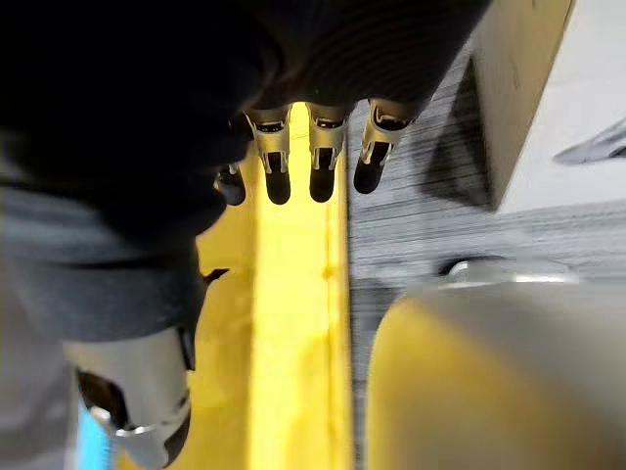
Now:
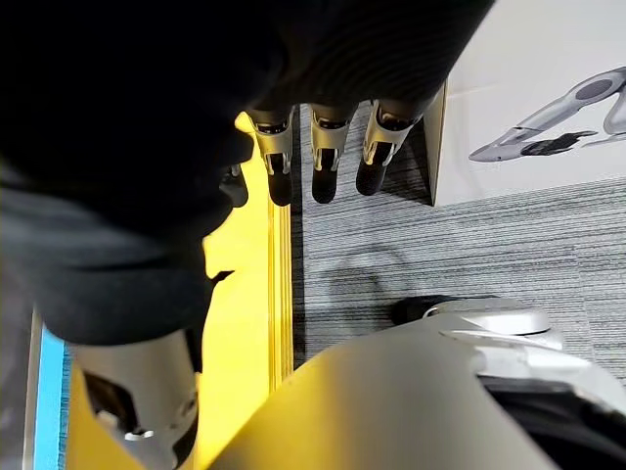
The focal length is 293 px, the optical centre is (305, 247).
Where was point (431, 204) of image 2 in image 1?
[494, 211]
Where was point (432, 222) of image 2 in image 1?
[494, 230]
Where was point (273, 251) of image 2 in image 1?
[327, 255]
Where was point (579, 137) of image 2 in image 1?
out of view
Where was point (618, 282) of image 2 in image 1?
out of view
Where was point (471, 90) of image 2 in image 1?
[575, 83]
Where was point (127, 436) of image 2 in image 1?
on the gripper
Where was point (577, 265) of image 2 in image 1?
out of view
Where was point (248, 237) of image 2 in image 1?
[302, 240]
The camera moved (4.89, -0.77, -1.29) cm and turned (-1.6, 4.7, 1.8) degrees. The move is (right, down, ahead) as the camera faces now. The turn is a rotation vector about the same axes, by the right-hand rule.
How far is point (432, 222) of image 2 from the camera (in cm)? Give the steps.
Same point in image 1: (494, 230)
Lens distortion: small
Corrected for the turn = (494, 230) rotated by (1.6, -4.7, -1.8) degrees = (461, 217)
Parallax in x = 461 − 432 = 29 px
Pixels from centre = 461 − 305 = 156 px
Depth = (focal length × move right − pixels from centre × move ahead) / parallax = (293 × 4.89 − 156 × (-1.29)) / 29 = (1432.77 − (-201.24)) / 29 = 1634.01 / 29 = 56.3 cm
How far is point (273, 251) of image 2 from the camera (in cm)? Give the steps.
Same point in image 1: (327, 255)
Lens distortion: small
Corrected for the turn = (327, 255) rotated by (1.6, -4.7, -1.8) degrees = (303, 246)
Parallax in x = 303 − 273 = 30 px
Pixels from centre = 303 − 305 = -2 px
Depth = (focal length × move right − pixels from centre × move ahead) / parallax = (293 × 4.89 − (-2) × (-1.29)) / 30 = (1432.77 − 2.58) / 30 = 1430.19 / 30 = 47.7 cm
